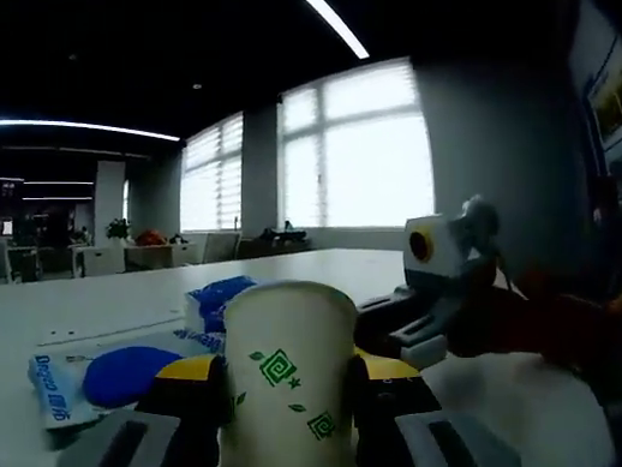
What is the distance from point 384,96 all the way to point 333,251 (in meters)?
1.694

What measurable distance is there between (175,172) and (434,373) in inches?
193.68

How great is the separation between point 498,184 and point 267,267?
192.6 centimetres

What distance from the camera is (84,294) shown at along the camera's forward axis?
1.371 feet

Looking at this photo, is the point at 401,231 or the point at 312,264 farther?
the point at 401,231

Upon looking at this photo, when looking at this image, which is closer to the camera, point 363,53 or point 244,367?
point 244,367

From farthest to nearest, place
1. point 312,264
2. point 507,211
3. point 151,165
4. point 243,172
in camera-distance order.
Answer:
point 151,165 → point 243,172 → point 507,211 → point 312,264

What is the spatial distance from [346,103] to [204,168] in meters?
2.500

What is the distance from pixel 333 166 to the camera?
2579 millimetres

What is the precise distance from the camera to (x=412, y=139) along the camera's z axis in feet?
6.957

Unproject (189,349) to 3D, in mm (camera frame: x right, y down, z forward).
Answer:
(-133, 129, 238)

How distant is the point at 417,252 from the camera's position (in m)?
0.203

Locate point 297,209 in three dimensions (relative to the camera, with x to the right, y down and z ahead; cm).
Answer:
(-15.3, -26.5, 281.7)

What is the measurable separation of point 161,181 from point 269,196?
121.86 inches

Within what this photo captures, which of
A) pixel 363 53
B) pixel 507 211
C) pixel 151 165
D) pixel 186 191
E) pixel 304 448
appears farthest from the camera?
pixel 151 165

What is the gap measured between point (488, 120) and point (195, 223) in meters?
4.190

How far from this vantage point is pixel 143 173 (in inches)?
187.04

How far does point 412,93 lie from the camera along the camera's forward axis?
2072 millimetres

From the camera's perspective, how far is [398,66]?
83.12 inches

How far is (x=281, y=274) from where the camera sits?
33.45 inches

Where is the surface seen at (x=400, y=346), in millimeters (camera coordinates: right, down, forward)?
(57, 70, 142)

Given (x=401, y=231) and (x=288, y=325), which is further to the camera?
(x=401, y=231)

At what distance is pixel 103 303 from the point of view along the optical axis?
390 millimetres
